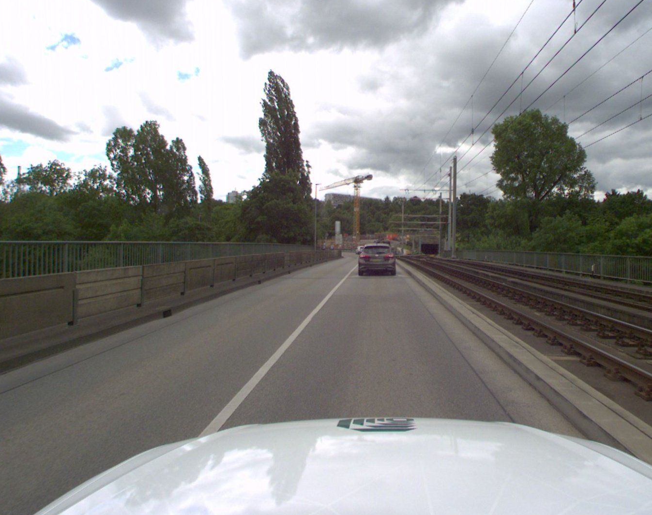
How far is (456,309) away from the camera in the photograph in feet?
31.8

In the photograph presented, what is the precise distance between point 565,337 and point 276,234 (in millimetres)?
52434

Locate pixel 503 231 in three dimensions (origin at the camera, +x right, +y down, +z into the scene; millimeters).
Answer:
(29795, -4284, 75582)

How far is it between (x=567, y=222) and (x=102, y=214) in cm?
6948

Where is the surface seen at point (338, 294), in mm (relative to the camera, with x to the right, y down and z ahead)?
(431, 1042, 13859)

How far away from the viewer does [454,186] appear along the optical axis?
2110 inches

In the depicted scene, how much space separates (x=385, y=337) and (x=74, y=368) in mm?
4224

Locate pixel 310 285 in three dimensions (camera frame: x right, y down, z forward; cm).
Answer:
(-45, 96, 1675)

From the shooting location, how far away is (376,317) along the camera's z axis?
9.30 meters

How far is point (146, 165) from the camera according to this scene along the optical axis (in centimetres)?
7509

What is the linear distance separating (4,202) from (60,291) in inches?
2854

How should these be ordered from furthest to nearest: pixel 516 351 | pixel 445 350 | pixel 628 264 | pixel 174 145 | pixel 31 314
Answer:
pixel 174 145
pixel 628 264
pixel 31 314
pixel 445 350
pixel 516 351

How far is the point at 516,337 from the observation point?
21.6ft

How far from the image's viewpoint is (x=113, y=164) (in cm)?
6930

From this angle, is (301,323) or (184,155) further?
(184,155)

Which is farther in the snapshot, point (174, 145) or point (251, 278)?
point (174, 145)

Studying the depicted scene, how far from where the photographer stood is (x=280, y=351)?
263 inches

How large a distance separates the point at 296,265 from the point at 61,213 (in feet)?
187

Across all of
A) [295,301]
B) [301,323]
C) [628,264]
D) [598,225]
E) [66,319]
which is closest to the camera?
[66,319]

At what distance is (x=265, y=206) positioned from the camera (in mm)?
54043

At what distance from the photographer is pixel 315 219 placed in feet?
189

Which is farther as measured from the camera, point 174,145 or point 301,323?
point 174,145

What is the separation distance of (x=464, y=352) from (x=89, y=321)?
6.09 metres
